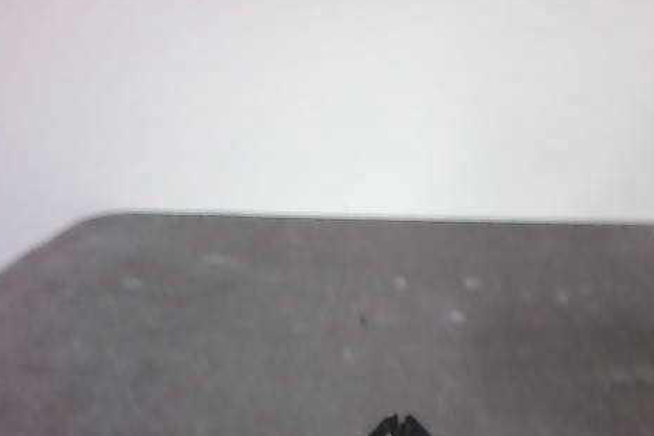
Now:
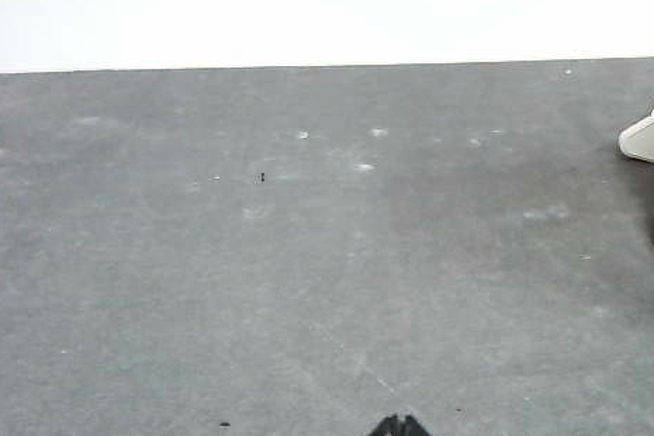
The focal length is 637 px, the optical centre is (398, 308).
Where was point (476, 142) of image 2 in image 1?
[564, 299]
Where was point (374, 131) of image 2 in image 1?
[467, 283]
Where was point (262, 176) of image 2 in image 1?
[362, 320]
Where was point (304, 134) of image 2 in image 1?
[403, 282]
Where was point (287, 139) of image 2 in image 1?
[387, 286]
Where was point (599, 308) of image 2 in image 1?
out of view
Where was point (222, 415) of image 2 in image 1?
out of view
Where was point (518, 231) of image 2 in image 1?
[604, 391]
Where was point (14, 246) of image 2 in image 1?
[143, 370]
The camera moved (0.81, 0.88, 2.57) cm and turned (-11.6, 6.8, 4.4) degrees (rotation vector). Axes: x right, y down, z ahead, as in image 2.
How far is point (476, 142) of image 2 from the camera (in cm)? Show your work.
Match in image 1: (564, 299)
Lens distortion: small
Without the rotation = (564, 299) rotated by (11.6, -6.8, -4.4) degrees = (482, 160)
Parallax in y = 160 − 142 = 18 px
Pixels from centre = 160 − 308 = -148 px
Depth = (focal length × move down − pixels from centre × move ahead) ÷ parallax = (637 × 0.88 − (-148) × 2.57) ÷ 18 = (560.56 − (-380.36)) ÷ 18 = 940.92 ÷ 18 = 52.3 cm
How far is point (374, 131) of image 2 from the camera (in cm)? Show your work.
Match in image 1: (467, 283)
Lens distortion: small
Without the rotation = (467, 283) rotated by (11.6, -6.8, -4.4) degrees = (385, 149)
Parallax in y = 149 − 131 = 18 px
Pixels from centre = 149 − 308 = -159 px
Depth = (focal length × move down − pixels from centre × move ahead) ÷ parallax = (637 × 0.88 − (-159) × 2.57) ÷ 18 = (560.56 − (-408.63)) ÷ 18 = 969.19 ÷ 18 = 53.8 cm
